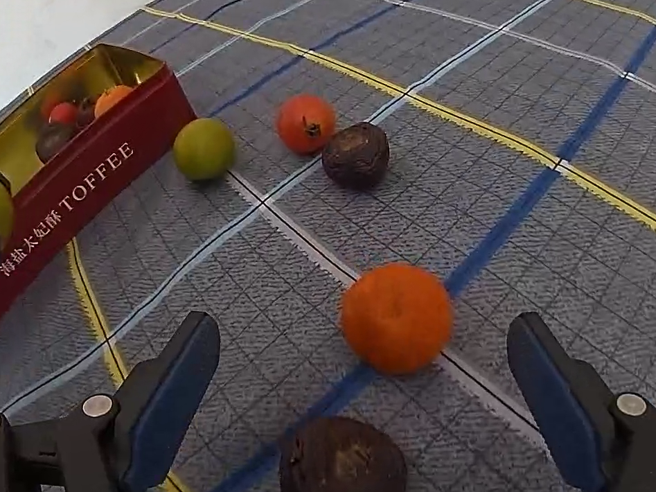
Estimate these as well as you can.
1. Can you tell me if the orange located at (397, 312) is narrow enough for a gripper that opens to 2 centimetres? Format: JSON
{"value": false}
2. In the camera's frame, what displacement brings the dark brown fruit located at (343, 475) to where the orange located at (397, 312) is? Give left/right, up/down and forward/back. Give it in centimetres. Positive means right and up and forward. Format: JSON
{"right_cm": 1.7, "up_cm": 4.2, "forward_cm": 3.1}
